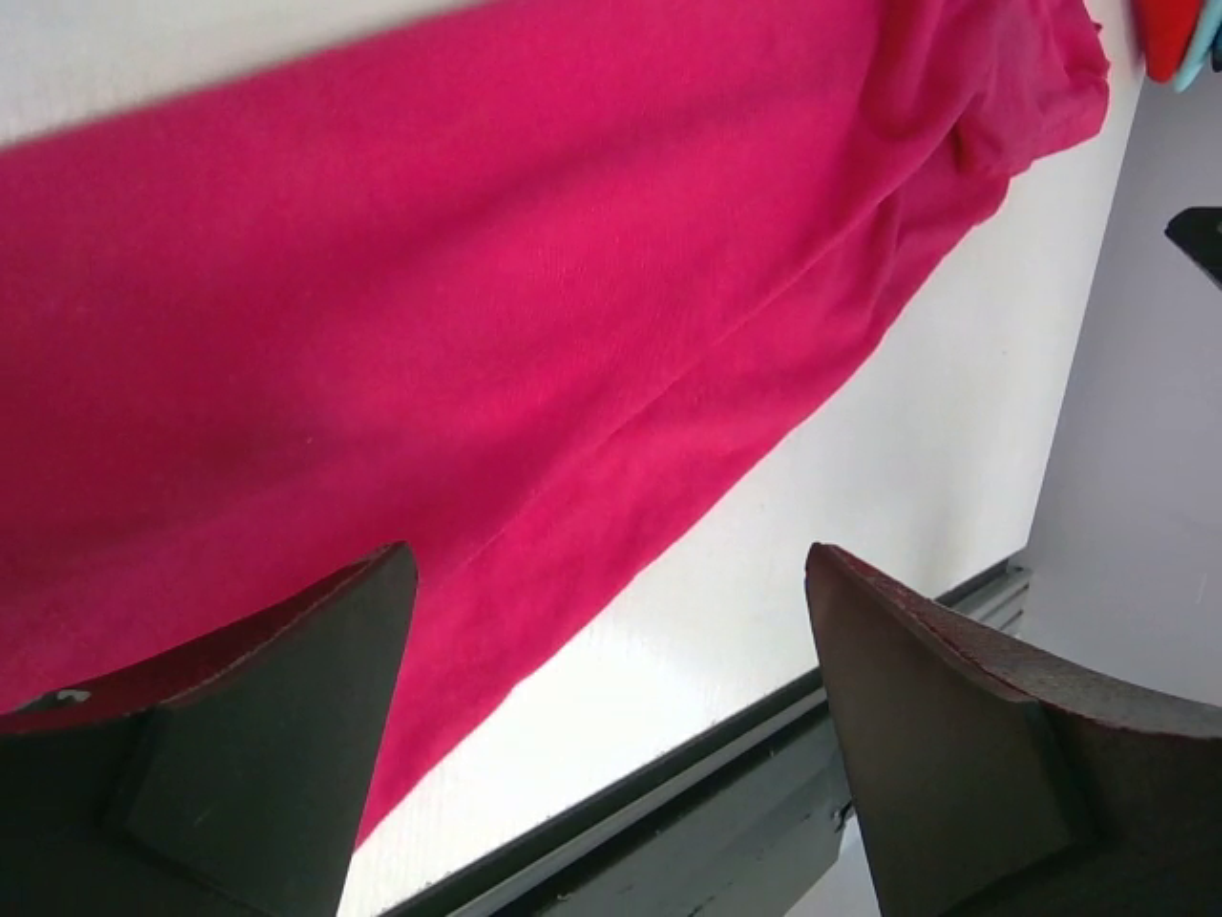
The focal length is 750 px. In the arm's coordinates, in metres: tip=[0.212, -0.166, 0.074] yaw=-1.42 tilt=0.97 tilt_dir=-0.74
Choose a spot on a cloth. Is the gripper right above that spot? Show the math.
Cloth: pixel (478, 287)
Where the gripper would land: (418, 496)
Error right in the picture ≈ 0.021 m
Error up in the picture ≈ 0.049 m
Picture right, in the arm's axes = (cos(yaw), sin(yaw)) = (cos(-1.42), sin(-1.42)) = (0.150, -0.989)
Picture up, in the arm's axes = (-sin(yaw), cos(yaw)) = (0.989, 0.150)
Move = error right × picture right + error up × picture up = 0.021 × (0.150, -0.989) + 0.049 × (0.989, 0.150) = (0.052, -0.013) m
New position = tip + move = (0.212, -0.166) + (0.052, -0.013) = (0.264, -0.179) m
Length of the move = √(0.052² + (-0.013)²) = 0.054 m
Lined up (within 0.02 m)? 0.054 ≥ 0.02, so no
